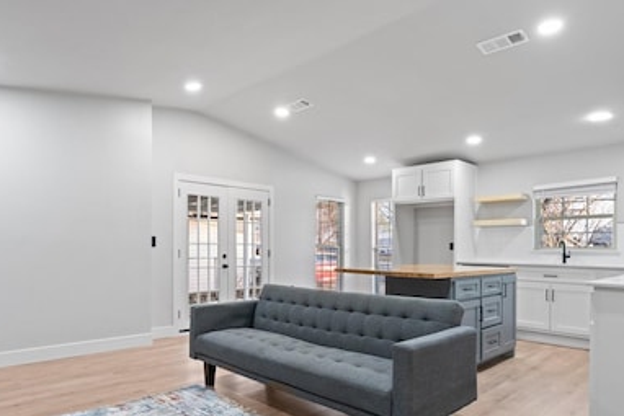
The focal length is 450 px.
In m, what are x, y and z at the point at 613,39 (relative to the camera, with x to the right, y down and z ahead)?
(2.35, -1.30, 3.92)

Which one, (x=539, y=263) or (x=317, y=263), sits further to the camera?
(x=317, y=263)

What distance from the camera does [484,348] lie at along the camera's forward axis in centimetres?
420

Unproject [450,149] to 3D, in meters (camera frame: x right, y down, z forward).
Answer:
(1.83, -0.76, 6.36)

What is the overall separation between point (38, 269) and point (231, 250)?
252 cm

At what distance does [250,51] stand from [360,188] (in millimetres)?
4554

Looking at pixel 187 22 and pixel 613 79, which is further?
pixel 613 79

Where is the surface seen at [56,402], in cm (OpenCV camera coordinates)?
(-189, 144, 302)

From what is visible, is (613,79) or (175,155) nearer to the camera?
(613,79)

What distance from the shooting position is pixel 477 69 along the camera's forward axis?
4.50 metres

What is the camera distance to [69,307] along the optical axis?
4316 millimetres

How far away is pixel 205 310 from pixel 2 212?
90.2 inches

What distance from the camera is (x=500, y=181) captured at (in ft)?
21.5

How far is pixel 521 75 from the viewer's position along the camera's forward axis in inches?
179

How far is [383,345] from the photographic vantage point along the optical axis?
300 cm

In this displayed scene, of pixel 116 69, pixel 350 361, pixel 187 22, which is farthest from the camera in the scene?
pixel 116 69

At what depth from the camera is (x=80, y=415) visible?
9.12 feet

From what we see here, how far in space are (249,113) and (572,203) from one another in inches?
166

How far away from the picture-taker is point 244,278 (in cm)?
631

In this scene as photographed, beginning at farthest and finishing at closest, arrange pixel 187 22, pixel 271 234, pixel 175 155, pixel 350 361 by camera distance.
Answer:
pixel 271 234
pixel 175 155
pixel 187 22
pixel 350 361

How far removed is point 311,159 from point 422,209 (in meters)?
1.98

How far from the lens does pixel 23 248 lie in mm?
4130

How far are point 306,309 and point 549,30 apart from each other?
9.62ft
